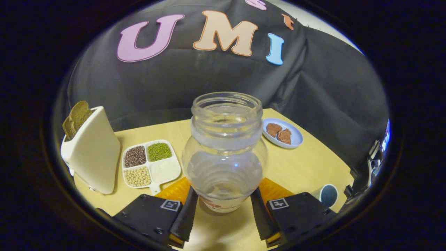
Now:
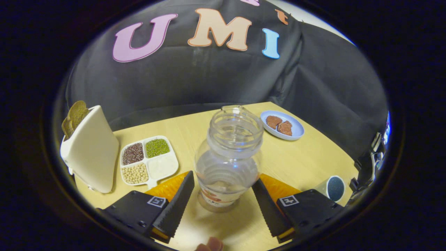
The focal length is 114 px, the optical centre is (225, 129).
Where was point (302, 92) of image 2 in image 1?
[303, 99]
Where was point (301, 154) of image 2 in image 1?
[299, 162]
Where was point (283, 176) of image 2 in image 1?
[280, 183]
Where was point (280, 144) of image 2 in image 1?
[279, 152]
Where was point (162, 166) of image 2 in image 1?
[164, 170]
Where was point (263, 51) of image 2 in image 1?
[267, 56]
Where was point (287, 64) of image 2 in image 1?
[290, 70]
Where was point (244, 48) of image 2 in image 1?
[249, 53]
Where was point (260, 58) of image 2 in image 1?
[264, 64]
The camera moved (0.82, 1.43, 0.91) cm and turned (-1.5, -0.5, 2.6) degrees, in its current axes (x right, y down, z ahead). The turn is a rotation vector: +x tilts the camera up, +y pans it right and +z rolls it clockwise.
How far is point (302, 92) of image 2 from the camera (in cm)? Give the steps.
Match in image 1: (303, 99)
Lens distortion: too large to triangulate
Estimated depth ≈ 83.4 cm
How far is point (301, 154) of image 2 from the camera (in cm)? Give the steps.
Match in image 1: (299, 162)
Lens distortion: too large to triangulate
Estimated depth ≈ 32.1 cm
